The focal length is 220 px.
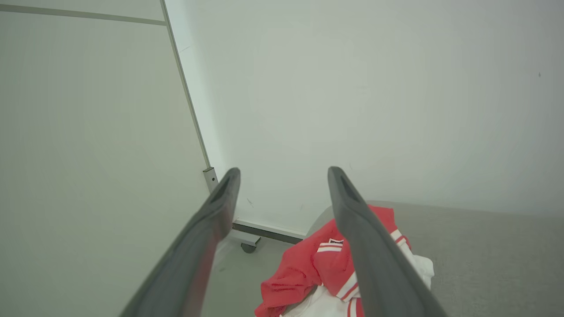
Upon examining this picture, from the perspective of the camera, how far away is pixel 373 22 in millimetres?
533

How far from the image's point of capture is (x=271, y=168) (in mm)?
838

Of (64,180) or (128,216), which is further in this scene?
(128,216)

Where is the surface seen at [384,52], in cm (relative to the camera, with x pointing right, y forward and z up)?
(26.6, 54.2, 29.8)

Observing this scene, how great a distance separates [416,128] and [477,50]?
207 millimetres

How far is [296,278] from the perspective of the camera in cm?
31.6

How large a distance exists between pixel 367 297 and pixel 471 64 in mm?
633

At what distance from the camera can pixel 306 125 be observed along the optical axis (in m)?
0.71

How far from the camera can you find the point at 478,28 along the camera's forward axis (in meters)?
0.44

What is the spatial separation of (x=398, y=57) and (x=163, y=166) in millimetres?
787

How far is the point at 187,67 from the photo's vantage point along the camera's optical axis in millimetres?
808

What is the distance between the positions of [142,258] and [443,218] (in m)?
0.84

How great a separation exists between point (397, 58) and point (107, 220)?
2.979 feet

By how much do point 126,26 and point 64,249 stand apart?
0.66m

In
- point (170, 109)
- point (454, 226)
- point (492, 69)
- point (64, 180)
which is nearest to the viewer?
point (454, 226)

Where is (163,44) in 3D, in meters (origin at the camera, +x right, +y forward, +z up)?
(-0.409, 0.725, 0.430)

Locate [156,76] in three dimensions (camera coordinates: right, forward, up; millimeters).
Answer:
(-424, 713, 310)

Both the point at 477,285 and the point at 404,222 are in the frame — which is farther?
the point at 404,222

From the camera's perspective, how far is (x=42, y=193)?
0.48 metres

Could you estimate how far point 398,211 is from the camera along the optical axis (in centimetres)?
46.7

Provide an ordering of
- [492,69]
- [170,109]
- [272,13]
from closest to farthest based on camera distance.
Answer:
[492,69]
[272,13]
[170,109]

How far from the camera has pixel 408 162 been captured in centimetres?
59.3
